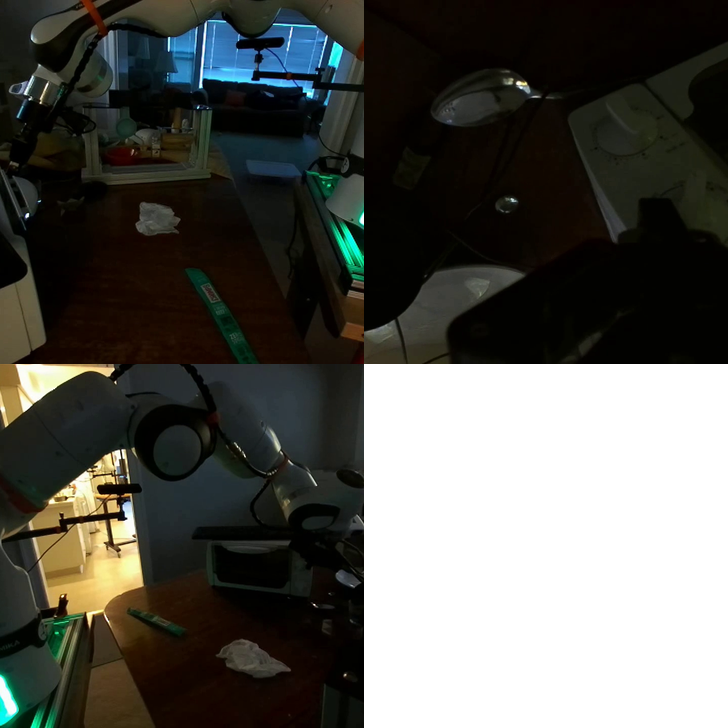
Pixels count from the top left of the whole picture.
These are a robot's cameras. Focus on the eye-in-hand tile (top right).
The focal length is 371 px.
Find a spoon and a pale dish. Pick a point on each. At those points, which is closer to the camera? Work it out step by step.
Spoon: pixel (479, 99), depth ≈ 22.8 cm
Pale dish: pixel (462, 299), depth ≈ 40.2 cm
Comparison: 22.8 < 40.2
Closer: spoon
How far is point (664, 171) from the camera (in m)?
0.210
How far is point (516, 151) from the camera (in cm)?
29.7
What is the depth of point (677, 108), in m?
0.240
